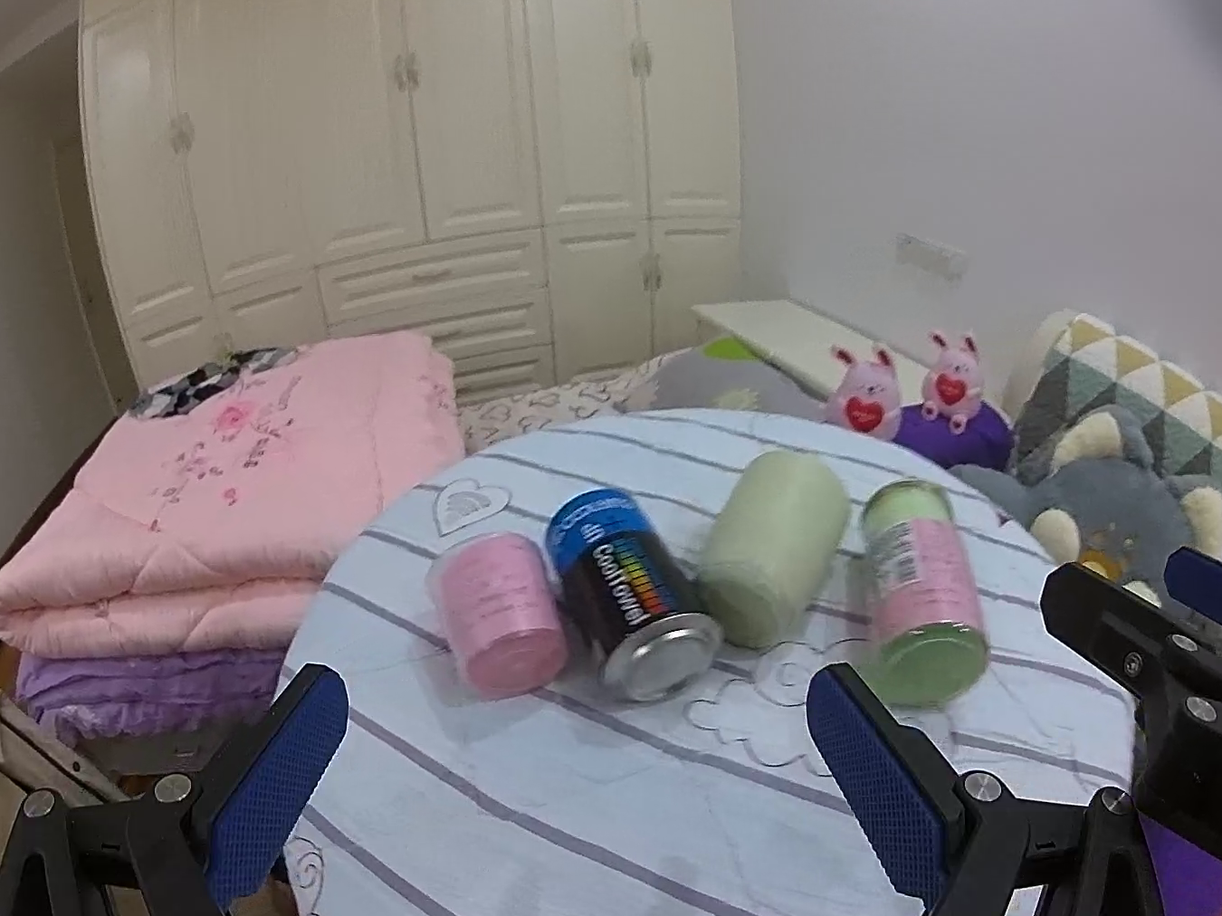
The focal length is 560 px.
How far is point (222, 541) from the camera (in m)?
0.698
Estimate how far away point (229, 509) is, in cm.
75.4
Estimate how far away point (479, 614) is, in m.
0.274
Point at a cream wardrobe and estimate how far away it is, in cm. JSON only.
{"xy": [457, 126], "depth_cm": 151.1}
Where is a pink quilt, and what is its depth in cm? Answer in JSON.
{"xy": [201, 530], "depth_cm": 70.6}
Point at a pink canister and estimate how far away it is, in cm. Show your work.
Position in the image: (492, 596)
Opposite edges: (475, 539), (525, 692)
Span in pixels = sqrt((525 - 475)^2 + (692 - 539)^2) = 161 px
True span ≈ 8.7 cm
Depth = focal length * true span / span in pixels = 560 * 8.7 / 161 = 30.3 cm
